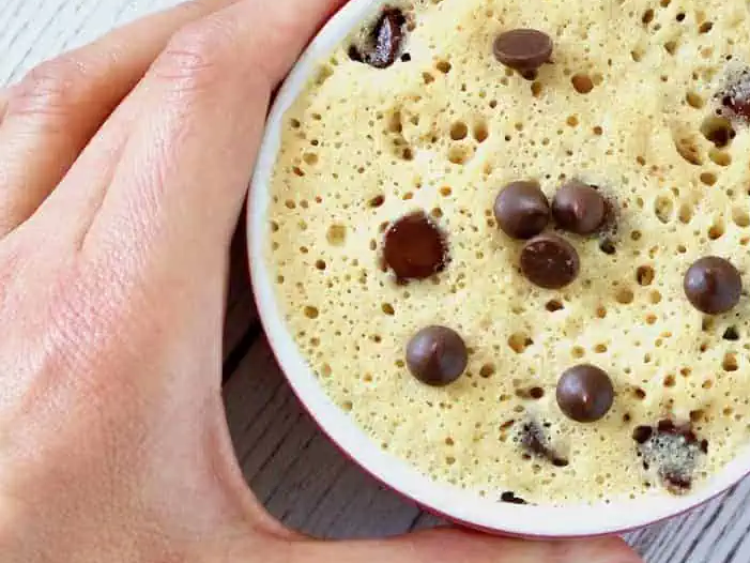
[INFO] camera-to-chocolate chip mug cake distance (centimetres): 39.3
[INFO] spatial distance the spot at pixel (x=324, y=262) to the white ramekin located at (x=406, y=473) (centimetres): 3.4
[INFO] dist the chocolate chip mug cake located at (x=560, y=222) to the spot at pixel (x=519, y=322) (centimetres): 1.6
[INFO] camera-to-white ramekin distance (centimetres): 39.2
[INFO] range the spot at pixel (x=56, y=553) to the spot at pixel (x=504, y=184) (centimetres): 8.7
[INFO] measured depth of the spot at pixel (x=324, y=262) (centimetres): 39.8
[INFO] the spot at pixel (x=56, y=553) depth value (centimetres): 39.8
